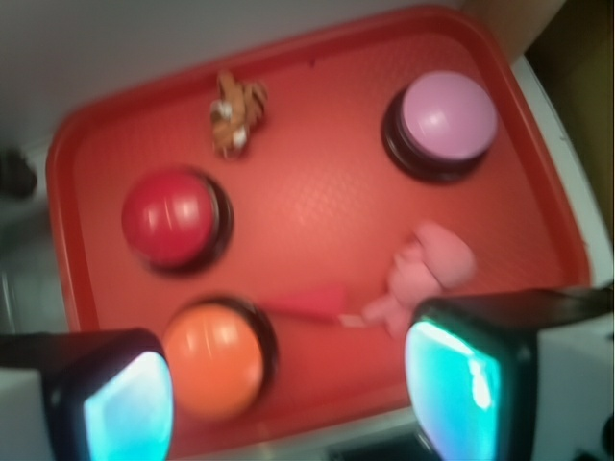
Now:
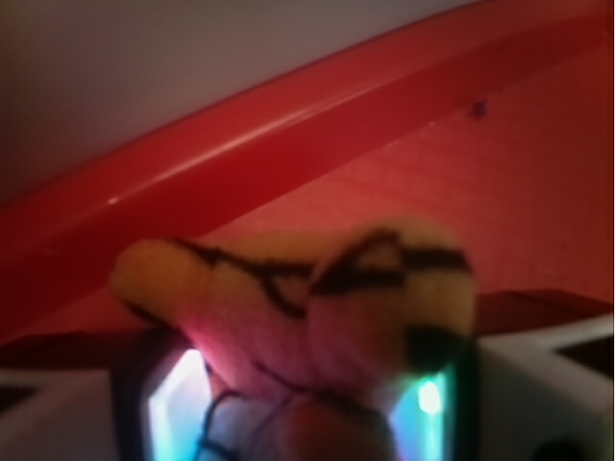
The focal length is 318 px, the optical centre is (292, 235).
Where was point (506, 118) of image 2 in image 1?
[326, 69]
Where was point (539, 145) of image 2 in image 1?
[334, 78]
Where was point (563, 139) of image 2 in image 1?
[345, 77]
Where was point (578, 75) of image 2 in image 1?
[366, 57]
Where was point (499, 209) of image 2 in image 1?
[311, 93]
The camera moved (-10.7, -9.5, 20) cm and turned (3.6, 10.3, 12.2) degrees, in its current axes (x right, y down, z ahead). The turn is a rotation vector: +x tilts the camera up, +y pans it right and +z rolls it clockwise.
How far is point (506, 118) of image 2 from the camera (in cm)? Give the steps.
In image 1: (326, 69)
Lens distortion: too large to triangulate
Estimated depth ≈ 8.1 cm
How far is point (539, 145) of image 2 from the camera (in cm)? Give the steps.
In image 1: (334, 78)
Lens distortion: too large to triangulate
Estimated depth ≈ 8.0 cm
